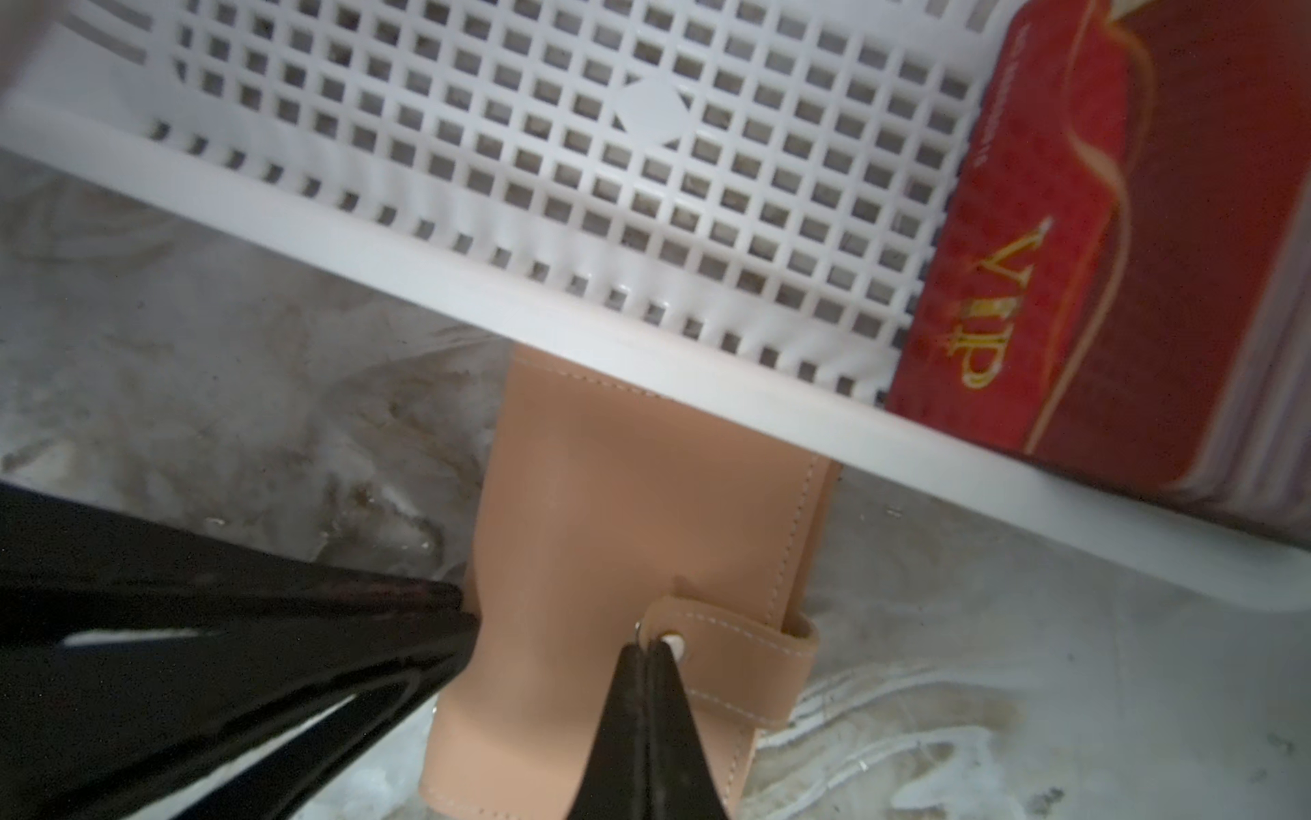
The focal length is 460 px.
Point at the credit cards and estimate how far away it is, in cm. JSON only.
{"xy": [1107, 283], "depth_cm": 6.8}
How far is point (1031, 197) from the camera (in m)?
0.084
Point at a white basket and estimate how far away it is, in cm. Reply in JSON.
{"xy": [355, 228], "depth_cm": 7.2}
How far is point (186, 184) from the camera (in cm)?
7.1
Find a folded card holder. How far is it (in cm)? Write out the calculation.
Location: (625, 511)
Endpoints: (470, 578), (814, 653)
Span in the image = √((814 - 470)² + (653 - 578)²) = 352 px
Real span ≈ 7.7 cm
Distance = focal length × real span / span in the image = 460 × 7.7 / 352 = 10.1 cm
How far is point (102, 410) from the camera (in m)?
0.118
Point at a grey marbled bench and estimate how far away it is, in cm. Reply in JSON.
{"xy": [214, 398], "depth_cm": 11.7}
